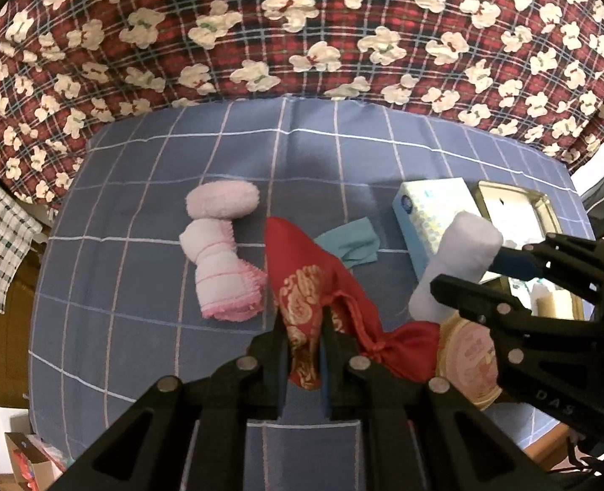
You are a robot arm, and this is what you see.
Question: I'd like the distance from the camera to the surface at (413, 193). [centimeters] No need to be exact. Leave out the unit.
Answer: 25

Question: Based on this photo, what's the distance between the surface at (419, 165) and the surface at (431, 304) (centimeters)? No need to be exact. Leave out the unit.
Answer: 27

Question: I need the actual distance from the surface at (117, 83) to the surface at (202, 138), not the on-screen one. [centimeters] No need to be exact. Leave out the unit.
Answer: 22

Question: The surface at (359, 403) or the surface at (117, 83), which one's closer?
Answer: surface at (359, 403)

Question: How much distance lies between the surface at (359, 403) and the surface at (136, 119), point to point (centimeters)? No need to be exact. Leave out the unit.
Answer: 53

Question: which one is more distant the surface at (419, 165) or the surface at (431, 304)
Answer: surface at (419, 165)

Question: the surface at (202, 138) further than 26 cm from cam
Answer yes or no.
Answer: yes

